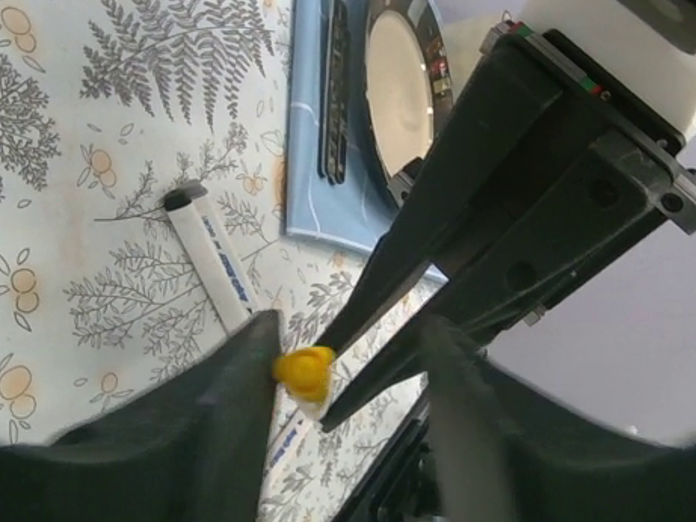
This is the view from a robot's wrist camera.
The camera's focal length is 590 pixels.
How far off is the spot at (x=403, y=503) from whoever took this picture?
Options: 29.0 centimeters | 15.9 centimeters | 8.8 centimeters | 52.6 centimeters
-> 52.6 centimeters
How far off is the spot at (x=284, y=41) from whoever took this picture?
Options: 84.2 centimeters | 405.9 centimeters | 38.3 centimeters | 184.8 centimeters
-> 38.3 centimeters
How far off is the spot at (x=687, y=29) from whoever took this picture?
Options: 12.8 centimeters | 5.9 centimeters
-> 12.8 centimeters
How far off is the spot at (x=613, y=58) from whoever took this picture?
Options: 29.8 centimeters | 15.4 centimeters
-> 15.4 centimeters
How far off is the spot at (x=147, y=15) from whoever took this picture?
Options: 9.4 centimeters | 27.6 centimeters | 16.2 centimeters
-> 27.6 centimeters
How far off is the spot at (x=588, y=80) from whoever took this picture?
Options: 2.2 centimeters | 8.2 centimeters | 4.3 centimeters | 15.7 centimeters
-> 15.7 centimeters
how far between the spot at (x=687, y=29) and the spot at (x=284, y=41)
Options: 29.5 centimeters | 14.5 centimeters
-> 29.5 centimeters
